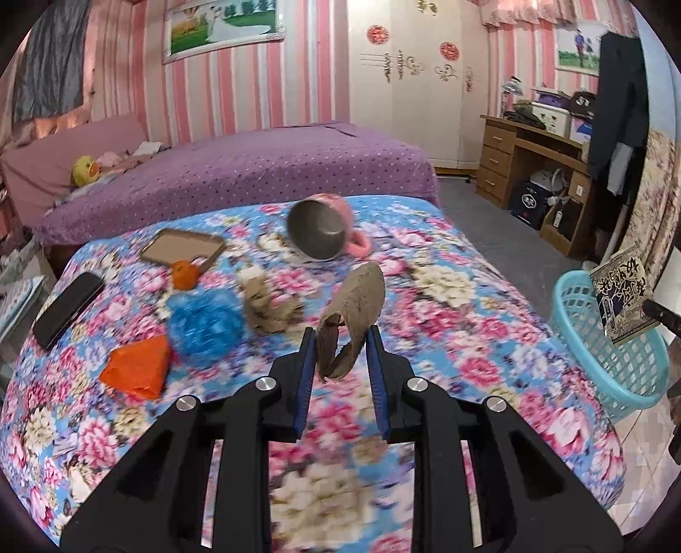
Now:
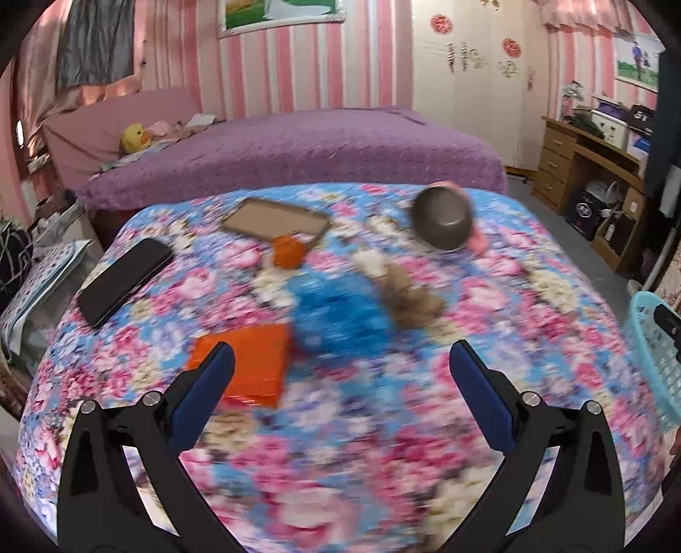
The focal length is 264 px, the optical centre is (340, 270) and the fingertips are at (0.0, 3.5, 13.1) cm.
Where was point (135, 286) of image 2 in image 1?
[74, 313]
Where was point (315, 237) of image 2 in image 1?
[208, 259]
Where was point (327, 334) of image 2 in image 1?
[185, 339]
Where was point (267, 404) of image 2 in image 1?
[153, 399]
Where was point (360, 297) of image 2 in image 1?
[220, 308]
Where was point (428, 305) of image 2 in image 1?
[281, 311]
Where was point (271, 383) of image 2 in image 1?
[148, 381]
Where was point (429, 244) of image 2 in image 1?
[307, 255]
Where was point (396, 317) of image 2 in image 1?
[253, 324]
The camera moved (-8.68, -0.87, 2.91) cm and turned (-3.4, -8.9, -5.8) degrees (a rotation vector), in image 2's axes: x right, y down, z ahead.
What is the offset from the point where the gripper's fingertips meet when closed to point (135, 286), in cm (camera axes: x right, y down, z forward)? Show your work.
Same point in image 1: (74, 313)
Lens distortion: too large to triangulate
Depth ~ 23.8 cm
Right of the camera ~ -23.9 cm
Down from the camera ~ 1.9 cm
From the fingertips = (right, down, depth) - fingertips = (-23.9, 1.9, 23.8) - (0.0, 3.5, 13.1) = (-23.9, -1.6, 10.7) cm
Is that point where the fingertips would close? no
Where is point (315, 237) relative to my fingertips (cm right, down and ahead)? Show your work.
Same point in image 1: (208, 259)
Lens distortion: too large to triangulate
Depth ~ 29.6 cm
Right of the camera = (x - centre x) * depth / focal length = (315 - 340) * 29.6 / 264 = -2.8 cm
Down from the camera = (y - centre y) * depth / focal length = (237 - 270) * 29.6 / 264 = -3.7 cm
From the fingertips = (right, down, depth) - fingertips = (-2.8, -3.7, 29.6) - (0.0, 3.5, 13.1) = (-2.8, -7.2, 16.5) cm
Is that point where the fingertips would close? no
